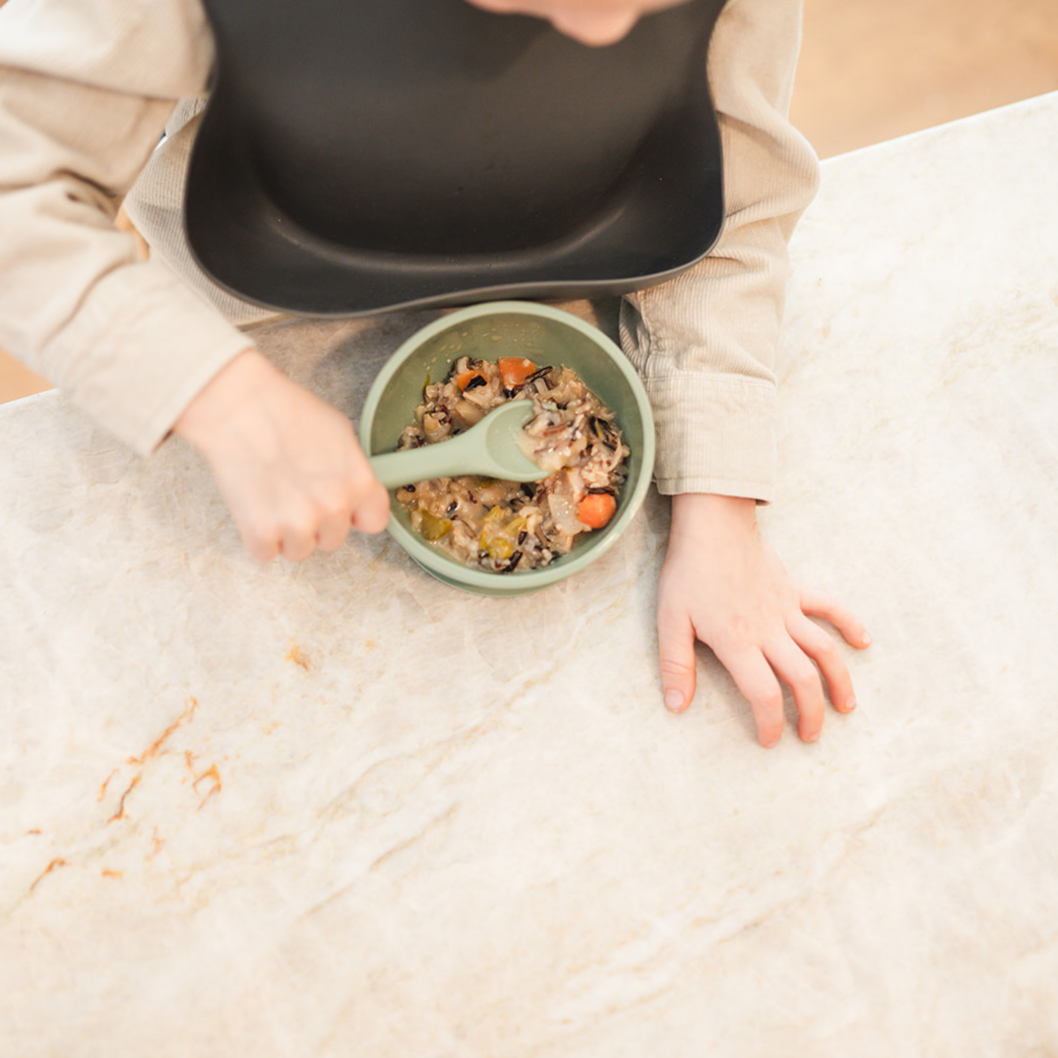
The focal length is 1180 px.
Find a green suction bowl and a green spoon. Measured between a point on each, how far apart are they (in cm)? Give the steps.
Green suction bowl: at (540, 348), depth ~ 52.2 cm
Green spoon: at (468, 453), depth ~ 48.1 cm
Difference across the image ~ 5.7 cm
Depth difference = 52.2 - 48.1 = 4.1 cm
Straight-line distance = sqrt(difference across the image**2 + depth difference**2) = sqrt(5.7**2 + 4.1**2) = 7.0 cm
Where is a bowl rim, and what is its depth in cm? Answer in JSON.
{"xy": [567, 561], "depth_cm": 49.6}
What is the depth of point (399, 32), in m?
0.452
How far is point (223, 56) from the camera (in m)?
0.453
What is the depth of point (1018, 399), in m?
0.583
